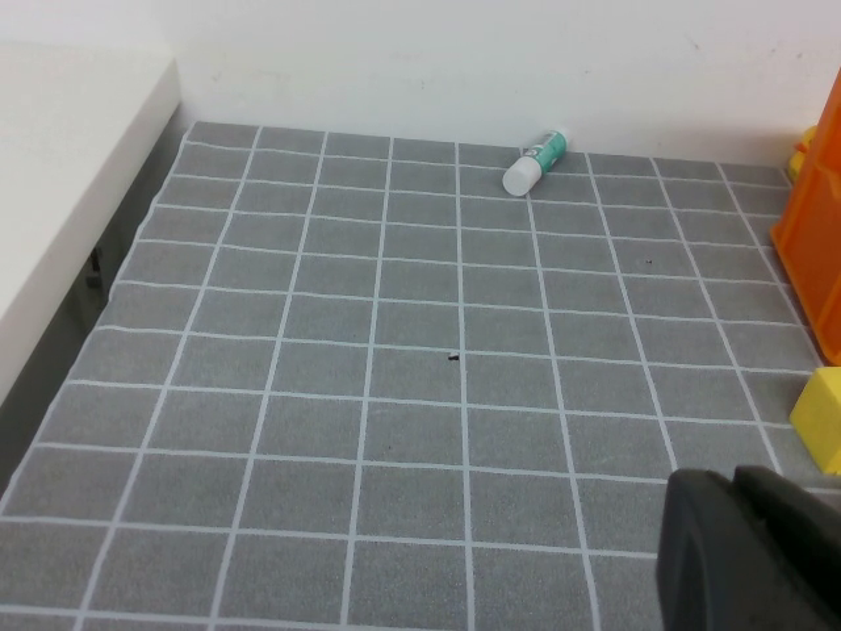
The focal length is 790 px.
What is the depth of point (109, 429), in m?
0.343
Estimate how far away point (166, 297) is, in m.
0.411
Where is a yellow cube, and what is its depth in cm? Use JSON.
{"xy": [816, 414], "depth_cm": 36.6}
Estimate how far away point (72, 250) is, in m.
0.408
